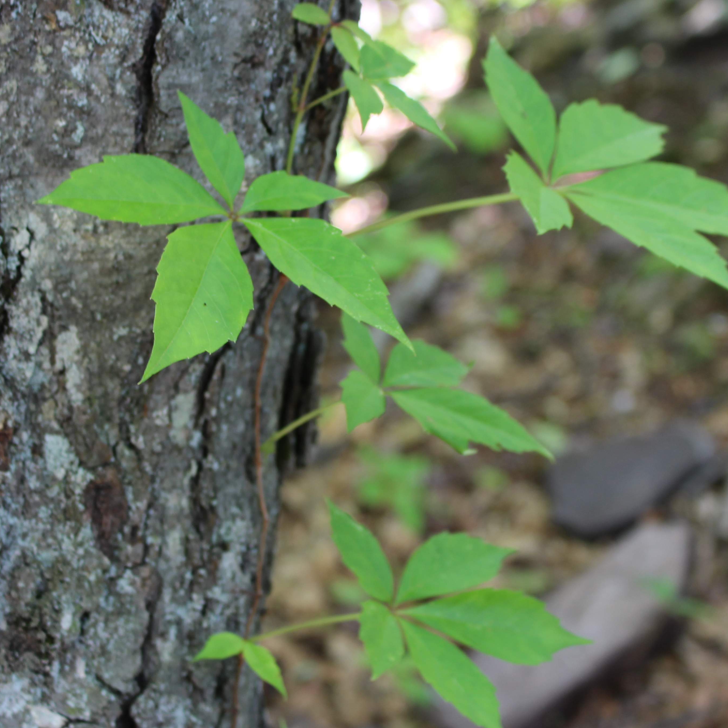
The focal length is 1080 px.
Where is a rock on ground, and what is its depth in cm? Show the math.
Position in the image: (625, 478)
Edge pixels: (552, 513), (711, 438)
Size in pixels = √((711 - 552)² + (513 - 438)²) = 176 px
Actual size ≈ 15.4 cm
Distance = focal length · actual size / size in pixels = 1080 · 15.4 / 176 = 94.5 cm
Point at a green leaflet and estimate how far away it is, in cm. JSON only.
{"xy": [682, 200], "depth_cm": 32.1}
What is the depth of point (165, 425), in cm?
31.1
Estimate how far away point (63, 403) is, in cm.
29.9
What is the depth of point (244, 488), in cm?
33.8
